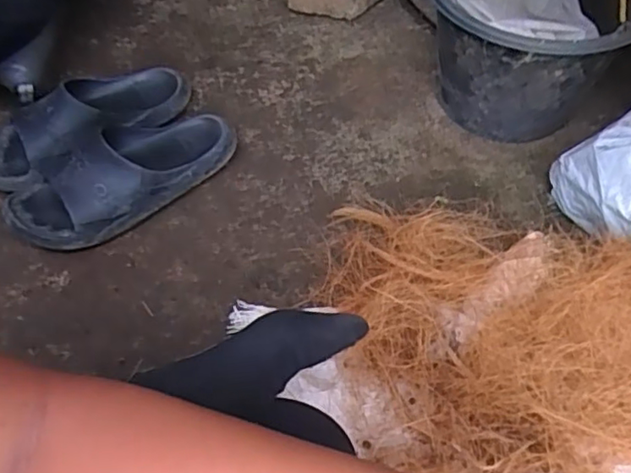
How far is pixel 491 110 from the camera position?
798 millimetres

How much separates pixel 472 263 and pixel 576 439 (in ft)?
0.72

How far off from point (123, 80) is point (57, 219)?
248 mm

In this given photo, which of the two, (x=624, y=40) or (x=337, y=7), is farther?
(x=337, y=7)

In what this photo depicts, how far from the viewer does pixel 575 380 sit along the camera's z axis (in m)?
0.55

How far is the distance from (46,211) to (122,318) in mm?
181

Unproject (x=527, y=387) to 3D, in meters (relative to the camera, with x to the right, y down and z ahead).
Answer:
(0.195, 0.139, 0.548)

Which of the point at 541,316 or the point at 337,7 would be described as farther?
the point at 337,7

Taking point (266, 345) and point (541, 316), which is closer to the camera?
point (266, 345)

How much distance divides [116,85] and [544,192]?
0.62 meters

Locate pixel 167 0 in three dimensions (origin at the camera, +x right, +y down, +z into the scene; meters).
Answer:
(-0.265, -0.423, 1.064)

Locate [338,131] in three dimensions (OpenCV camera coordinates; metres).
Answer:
(0.033, -0.151, 0.859)

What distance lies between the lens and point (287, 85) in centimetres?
92.6

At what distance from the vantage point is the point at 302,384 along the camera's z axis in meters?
0.62

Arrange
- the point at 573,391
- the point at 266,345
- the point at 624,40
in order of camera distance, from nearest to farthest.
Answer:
the point at 266,345
the point at 573,391
the point at 624,40

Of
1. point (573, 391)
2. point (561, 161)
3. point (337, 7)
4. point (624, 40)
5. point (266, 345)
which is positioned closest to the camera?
point (266, 345)

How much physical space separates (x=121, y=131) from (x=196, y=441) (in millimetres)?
551

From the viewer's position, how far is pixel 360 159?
83.4 centimetres

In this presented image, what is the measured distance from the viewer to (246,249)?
0.74m

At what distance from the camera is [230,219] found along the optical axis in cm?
77.1

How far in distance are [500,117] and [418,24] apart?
0.29 metres

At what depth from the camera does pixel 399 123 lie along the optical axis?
871 mm

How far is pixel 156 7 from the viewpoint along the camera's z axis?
1053 mm
